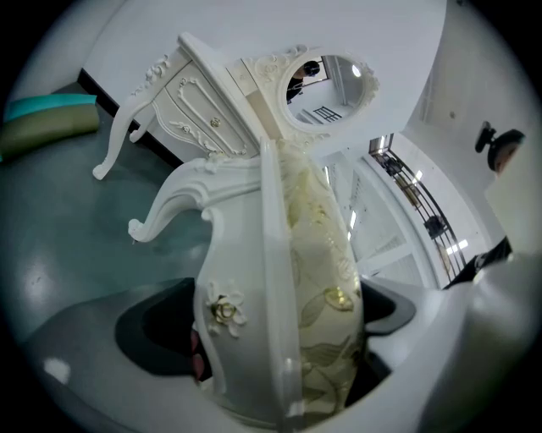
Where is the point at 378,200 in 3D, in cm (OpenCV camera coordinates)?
(230.8, -34.0, 233.8)

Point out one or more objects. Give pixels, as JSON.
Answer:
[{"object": "dressing table", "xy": [203, 101]}]

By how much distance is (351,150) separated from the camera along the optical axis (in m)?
2.725

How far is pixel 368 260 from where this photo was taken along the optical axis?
5.969 feet

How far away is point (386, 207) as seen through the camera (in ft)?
6.769

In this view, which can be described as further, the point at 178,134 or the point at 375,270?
the point at 375,270

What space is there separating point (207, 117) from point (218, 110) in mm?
46

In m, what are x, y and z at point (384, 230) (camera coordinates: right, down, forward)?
(2.746, 0.356, 2.569)

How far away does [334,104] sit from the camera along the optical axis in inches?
137.87

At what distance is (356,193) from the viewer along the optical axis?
12.629 feet

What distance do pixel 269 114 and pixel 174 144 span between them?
68.0cm

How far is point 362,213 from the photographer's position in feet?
12.299

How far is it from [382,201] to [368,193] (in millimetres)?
837

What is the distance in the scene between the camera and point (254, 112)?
0.562 meters

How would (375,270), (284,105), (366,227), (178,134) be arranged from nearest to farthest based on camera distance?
1. (178,134)
2. (284,105)
3. (375,270)
4. (366,227)

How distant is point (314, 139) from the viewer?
0.808 metres

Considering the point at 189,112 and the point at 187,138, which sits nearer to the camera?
the point at 189,112

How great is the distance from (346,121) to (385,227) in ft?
9.730
